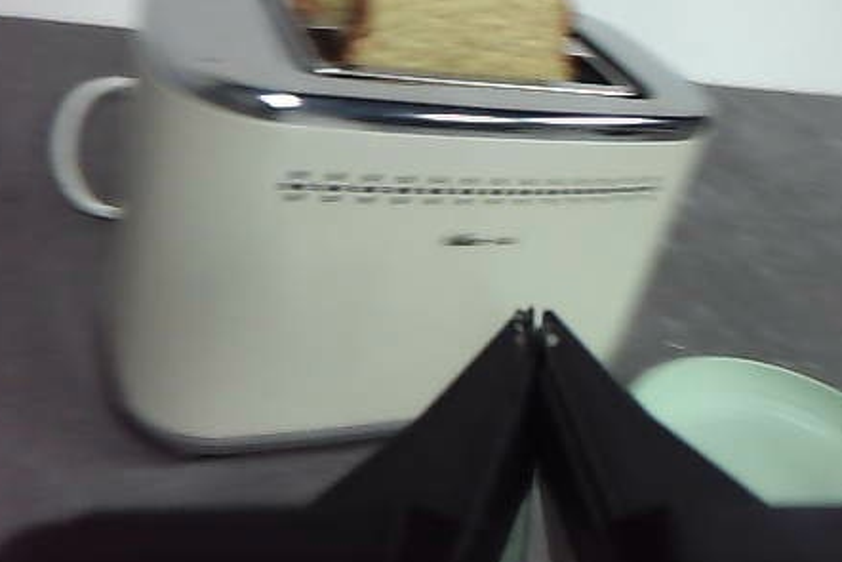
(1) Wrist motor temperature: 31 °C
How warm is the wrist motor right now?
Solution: It's at 31 °C.
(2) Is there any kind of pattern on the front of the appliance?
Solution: Yes, a horizontal band of small dark dashes runs across its upper part.
(3) How far does the toaster @ (389, 260) sit to either side of the jaws? Measure in inches.
Solution: left 2 in
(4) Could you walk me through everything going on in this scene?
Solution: A cream toaster with shiny metal trim stands on a dark grey surface, with bread sticking out of its top. A pale green plate sits to its right, and a pair of black gripper fingers points in from the bottom of the view.
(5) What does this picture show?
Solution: It shows a robot gripper's view of a cream toaster holding bread, with a pale green plate beside it.
(6) Robot, is the bread @ (461, 21) under 21 in from your finger tips? (yes/no)
Solution: yes
